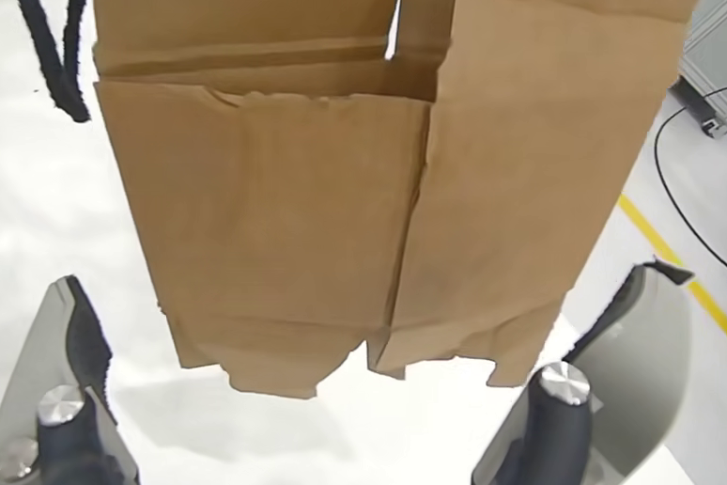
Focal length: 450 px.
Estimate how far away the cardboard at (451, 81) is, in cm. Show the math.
True span ~ 15.3 cm
Opposite edges: (100, 100), (677, 69)
Span in pixels = sqrt((677 - 100)**2 + (100 - 69)**2) = 578 px
Depth = focal length * true span / span in pixels = 450 * 15.3 / 578 = 11.9 cm
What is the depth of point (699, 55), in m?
2.377
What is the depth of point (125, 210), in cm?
37.7
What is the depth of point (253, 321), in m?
0.160
